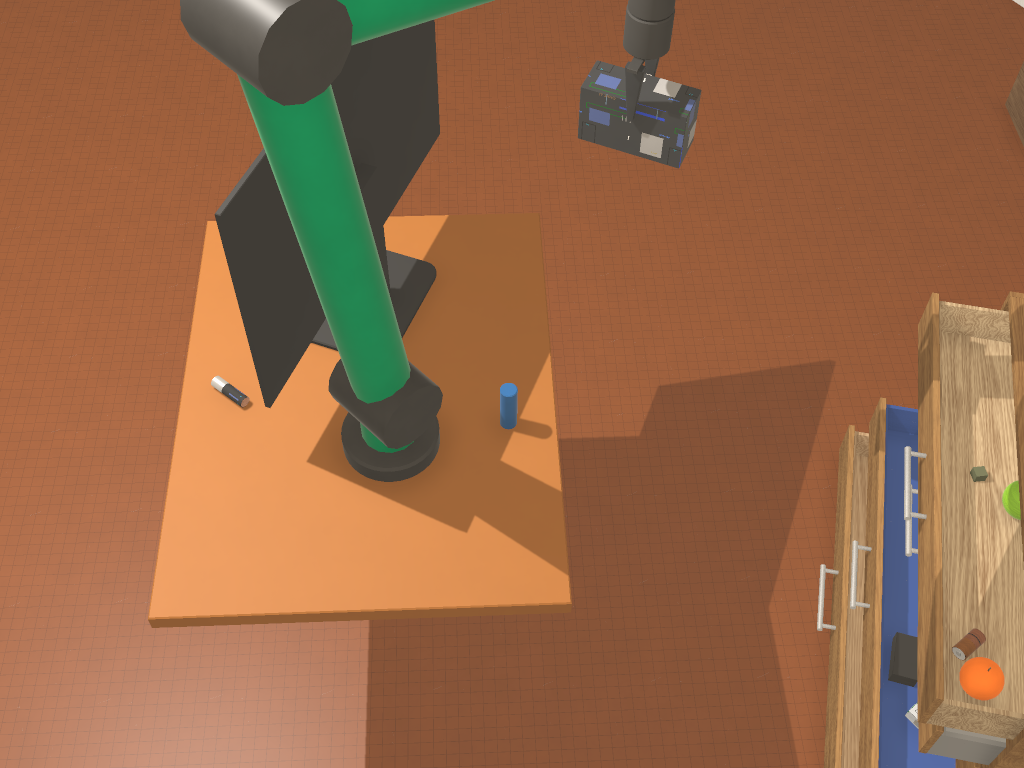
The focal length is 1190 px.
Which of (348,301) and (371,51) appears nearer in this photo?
(348,301)

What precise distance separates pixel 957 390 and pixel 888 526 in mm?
348

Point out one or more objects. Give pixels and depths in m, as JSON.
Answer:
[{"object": "battery", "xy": [230, 391], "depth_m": 1.802}]

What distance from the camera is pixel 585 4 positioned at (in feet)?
11.867

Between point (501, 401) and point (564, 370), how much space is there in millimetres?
1049

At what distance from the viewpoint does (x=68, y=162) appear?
3.178 meters

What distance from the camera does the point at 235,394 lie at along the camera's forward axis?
1.798m

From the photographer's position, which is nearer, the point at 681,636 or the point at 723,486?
the point at 681,636

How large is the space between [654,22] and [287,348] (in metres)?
0.664

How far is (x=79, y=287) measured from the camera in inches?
114.75

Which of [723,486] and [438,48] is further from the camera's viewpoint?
[438,48]

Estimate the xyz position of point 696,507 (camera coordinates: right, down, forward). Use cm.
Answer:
(39.5, 26.5, 255.9)

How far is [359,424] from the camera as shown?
1747 millimetres

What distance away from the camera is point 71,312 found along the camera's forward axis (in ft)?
9.405

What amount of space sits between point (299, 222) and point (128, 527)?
1423 millimetres

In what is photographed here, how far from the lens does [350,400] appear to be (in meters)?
1.642

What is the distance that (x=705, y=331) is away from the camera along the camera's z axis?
2.852 m

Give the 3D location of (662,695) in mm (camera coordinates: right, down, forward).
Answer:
(290, 601, 2305)
